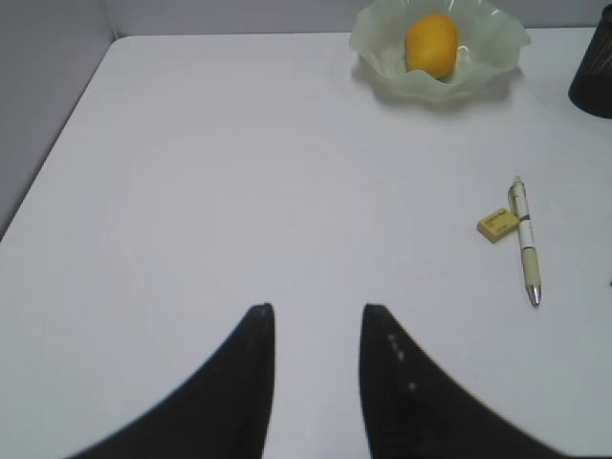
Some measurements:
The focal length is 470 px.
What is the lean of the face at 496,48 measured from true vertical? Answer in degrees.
29

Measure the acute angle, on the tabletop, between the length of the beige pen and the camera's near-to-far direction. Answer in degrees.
11

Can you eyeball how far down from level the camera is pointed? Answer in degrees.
51

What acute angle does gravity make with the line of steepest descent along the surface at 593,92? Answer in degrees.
1

